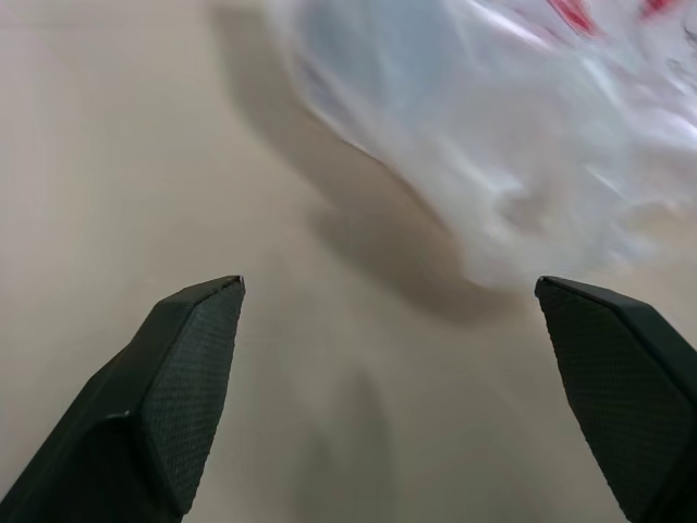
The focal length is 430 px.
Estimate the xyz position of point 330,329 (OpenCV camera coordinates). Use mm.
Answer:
(-6, 21, 138)

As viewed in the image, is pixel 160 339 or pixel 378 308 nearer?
pixel 160 339

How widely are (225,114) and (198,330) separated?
5.97 inches

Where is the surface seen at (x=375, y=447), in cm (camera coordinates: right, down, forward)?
(0.7, 5.2, 12.0)

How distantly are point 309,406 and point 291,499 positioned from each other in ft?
0.08

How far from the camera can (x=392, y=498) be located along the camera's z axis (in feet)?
0.37

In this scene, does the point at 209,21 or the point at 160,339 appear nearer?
the point at 160,339

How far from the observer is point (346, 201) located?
0.18 meters

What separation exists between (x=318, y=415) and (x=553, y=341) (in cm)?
6.5

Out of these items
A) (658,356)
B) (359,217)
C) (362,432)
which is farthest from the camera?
(359,217)

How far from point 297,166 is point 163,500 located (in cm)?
14.6

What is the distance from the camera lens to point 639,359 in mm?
66

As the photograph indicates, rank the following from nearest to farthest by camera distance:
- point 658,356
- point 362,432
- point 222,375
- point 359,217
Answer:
point 658,356, point 222,375, point 362,432, point 359,217

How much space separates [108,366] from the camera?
0.206 ft

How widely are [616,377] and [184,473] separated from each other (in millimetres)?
72

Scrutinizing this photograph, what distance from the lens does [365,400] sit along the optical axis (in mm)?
128

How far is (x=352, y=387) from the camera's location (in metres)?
0.13

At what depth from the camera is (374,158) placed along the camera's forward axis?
7.67 inches

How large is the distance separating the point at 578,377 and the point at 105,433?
0.08 meters

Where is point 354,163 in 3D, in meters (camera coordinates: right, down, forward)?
(0.003, -0.044, 0.193)

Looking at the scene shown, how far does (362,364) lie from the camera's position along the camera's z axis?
134mm

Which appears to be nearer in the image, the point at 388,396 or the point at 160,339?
the point at 160,339

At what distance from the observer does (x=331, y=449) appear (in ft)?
0.38
